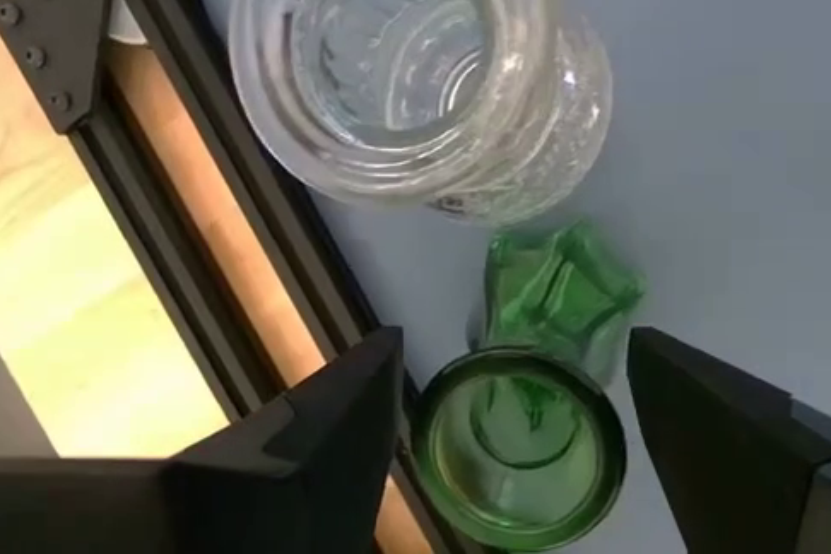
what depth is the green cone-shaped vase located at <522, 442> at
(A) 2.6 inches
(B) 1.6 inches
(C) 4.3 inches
C
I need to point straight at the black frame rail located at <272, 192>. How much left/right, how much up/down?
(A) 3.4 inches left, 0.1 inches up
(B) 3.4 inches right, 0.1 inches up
A
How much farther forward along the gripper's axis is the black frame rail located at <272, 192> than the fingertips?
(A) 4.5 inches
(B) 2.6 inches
A
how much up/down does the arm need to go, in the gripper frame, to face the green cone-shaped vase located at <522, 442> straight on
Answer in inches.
0.7 inches down.
